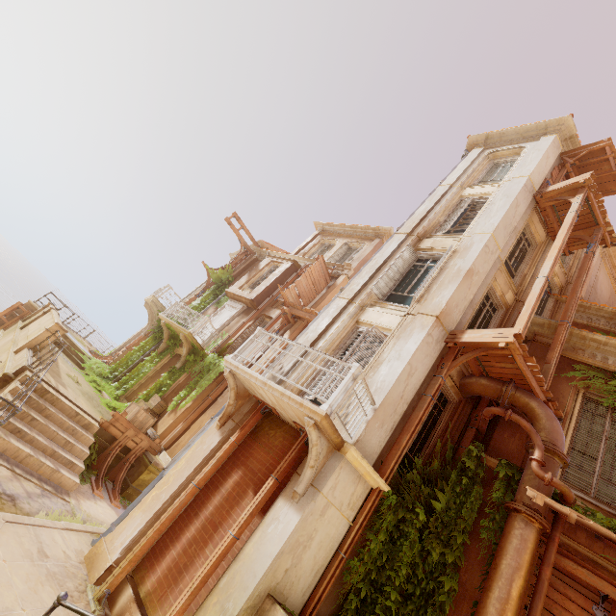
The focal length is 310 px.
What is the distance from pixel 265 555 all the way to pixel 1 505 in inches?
202

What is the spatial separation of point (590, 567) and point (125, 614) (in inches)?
324

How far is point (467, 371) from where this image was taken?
8.66 m

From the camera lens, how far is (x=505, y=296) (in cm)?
998

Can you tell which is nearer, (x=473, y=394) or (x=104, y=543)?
(x=104, y=543)

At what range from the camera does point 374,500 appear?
586 centimetres

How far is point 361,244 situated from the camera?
776 inches

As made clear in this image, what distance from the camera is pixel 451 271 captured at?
8.70 metres

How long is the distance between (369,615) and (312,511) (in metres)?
2.05

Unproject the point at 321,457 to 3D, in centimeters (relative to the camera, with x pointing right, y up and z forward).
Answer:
(25, -270, 556)

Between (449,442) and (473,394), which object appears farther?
(473,394)

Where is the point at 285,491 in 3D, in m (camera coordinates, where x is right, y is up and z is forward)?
(-0.41, -3.31, 5.57)

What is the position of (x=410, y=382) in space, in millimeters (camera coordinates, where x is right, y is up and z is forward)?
(2297, -1672, 6902)

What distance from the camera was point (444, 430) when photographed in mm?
7922

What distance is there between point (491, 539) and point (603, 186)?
47.2ft

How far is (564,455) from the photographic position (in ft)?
20.1

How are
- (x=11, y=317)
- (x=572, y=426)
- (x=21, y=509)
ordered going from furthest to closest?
(x=11, y=317) > (x=572, y=426) > (x=21, y=509)

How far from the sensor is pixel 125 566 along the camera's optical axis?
18.1ft

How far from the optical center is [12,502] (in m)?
6.04

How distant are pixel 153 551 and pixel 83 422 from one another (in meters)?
5.47

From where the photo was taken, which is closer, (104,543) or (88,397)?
(104,543)

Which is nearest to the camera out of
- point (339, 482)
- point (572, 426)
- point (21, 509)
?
point (339, 482)

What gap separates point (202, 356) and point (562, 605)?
14.4 m
